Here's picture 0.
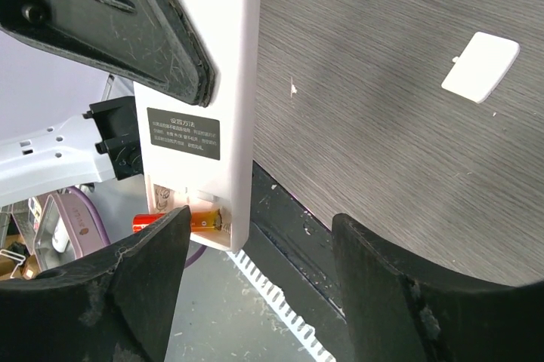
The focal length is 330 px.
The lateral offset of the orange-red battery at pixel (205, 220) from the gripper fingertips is 25 mm left.
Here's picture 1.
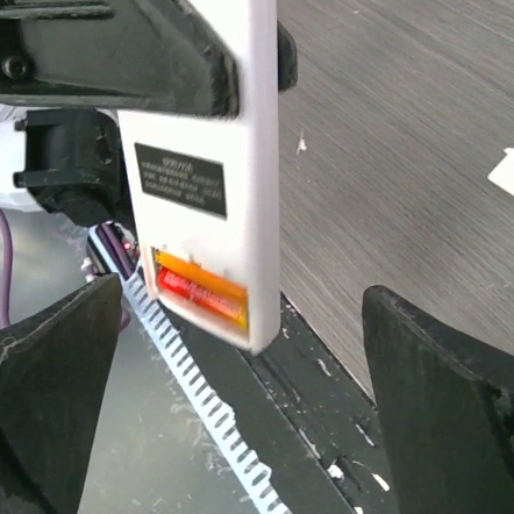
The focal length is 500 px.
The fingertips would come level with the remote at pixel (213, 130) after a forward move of 22 mm.
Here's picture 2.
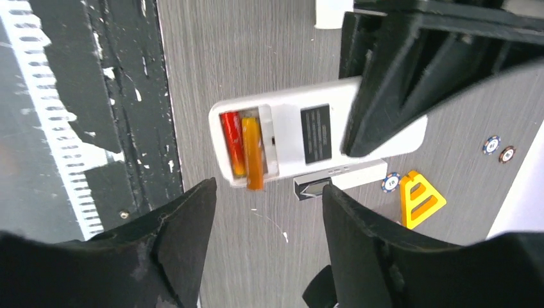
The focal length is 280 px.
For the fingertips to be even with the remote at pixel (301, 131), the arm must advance 31 mm.
